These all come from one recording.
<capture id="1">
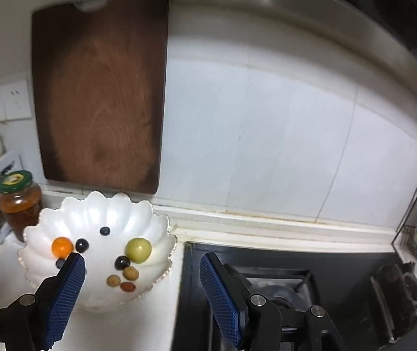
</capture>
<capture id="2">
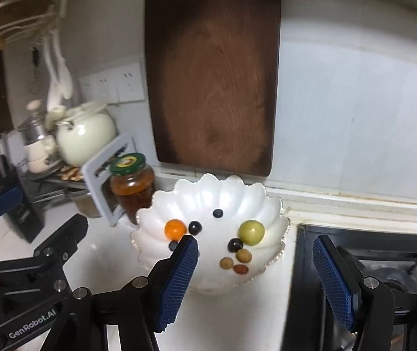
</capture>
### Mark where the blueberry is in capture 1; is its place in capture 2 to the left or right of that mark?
right

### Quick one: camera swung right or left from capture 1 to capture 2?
left

